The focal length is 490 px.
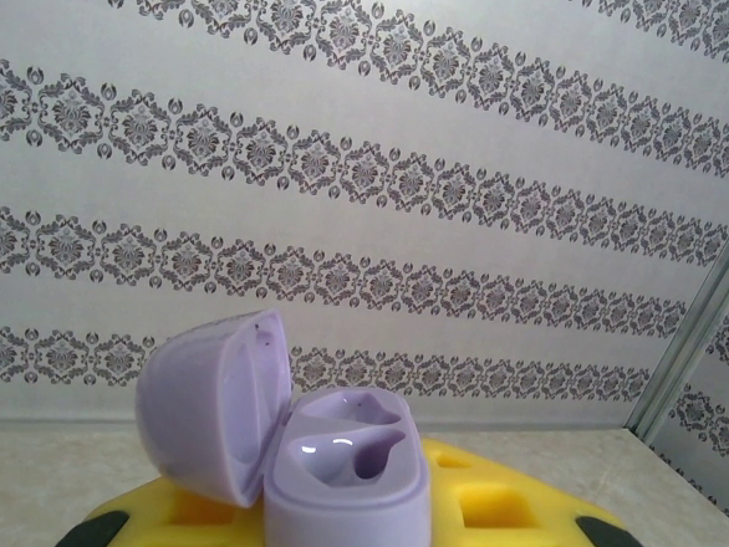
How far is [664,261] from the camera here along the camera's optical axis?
0.77 meters

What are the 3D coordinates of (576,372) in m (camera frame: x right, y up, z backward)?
(0.349, -0.163, -0.811)

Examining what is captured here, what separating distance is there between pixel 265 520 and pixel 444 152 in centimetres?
56.5

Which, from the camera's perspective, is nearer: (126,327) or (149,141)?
(149,141)

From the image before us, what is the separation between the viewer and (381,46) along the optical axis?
514 millimetres

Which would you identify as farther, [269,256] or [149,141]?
[269,256]

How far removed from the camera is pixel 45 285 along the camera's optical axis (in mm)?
501

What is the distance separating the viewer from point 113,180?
0.48 meters

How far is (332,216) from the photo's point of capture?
573 mm

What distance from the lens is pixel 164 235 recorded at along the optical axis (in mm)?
521

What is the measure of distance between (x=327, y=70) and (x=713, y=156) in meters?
0.58

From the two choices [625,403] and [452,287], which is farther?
[625,403]

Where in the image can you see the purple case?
(343, 479)

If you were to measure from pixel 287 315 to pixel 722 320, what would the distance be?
70.8 centimetres

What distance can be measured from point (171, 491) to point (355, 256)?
0.54 m

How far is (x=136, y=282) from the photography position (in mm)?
530

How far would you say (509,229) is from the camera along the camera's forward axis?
65.7 centimetres

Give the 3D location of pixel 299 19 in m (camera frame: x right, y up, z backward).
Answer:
(-0.064, 0.249, -0.480)
